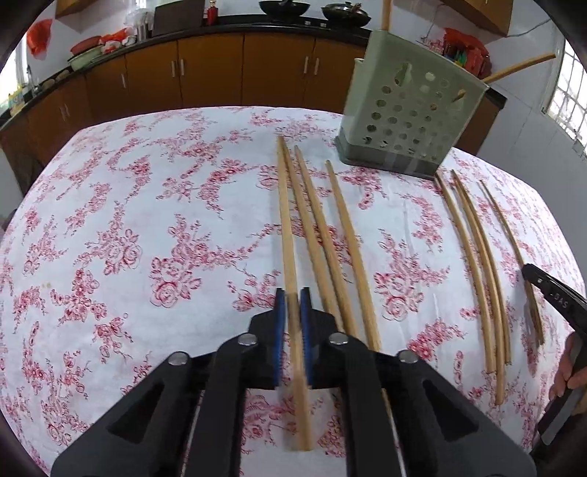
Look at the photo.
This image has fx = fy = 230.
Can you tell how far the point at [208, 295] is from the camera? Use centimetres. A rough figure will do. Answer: About 12 cm from the camera.
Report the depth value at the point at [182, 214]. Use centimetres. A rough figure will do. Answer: Depth: 16 cm.
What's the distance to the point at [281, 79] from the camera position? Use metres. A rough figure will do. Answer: I'd estimate 1.04 m.
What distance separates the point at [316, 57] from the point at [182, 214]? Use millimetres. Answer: It comes to 1252 mm.
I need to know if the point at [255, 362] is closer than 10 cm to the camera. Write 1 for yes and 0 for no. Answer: 1
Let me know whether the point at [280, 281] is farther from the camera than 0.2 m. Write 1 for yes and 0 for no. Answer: 0
